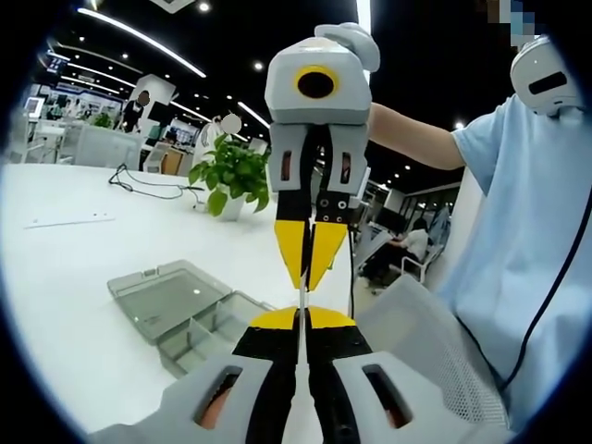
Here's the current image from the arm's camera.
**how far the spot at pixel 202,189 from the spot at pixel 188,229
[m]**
Close to 0.586 m.

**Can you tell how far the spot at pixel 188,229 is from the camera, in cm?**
The depth is 48.6 cm.

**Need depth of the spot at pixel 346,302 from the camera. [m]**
The camera is 0.460 m from the spot at pixel 346,302.

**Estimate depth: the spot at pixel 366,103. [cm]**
Depth: 11.4 cm.

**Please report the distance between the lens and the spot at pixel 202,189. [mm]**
983 mm from the camera.

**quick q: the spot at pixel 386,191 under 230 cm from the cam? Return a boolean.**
false

